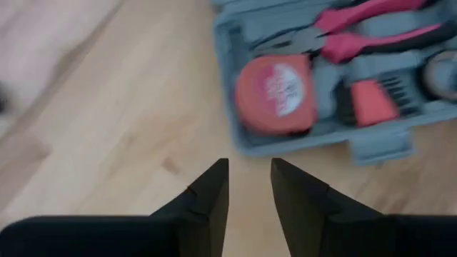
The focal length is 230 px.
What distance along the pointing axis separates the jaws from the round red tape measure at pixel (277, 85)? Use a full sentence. The remaining forward travel before the fingers are even with the round red tape measure at pixel (277, 85) is 0.080 metres.
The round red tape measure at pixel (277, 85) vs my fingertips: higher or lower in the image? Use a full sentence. In the image, the round red tape measure at pixel (277, 85) appears higher than the fingertips.
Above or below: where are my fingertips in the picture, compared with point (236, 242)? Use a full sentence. The fingertips appear above point (236, 242) in the picture.
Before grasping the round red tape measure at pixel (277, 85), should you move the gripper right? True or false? true
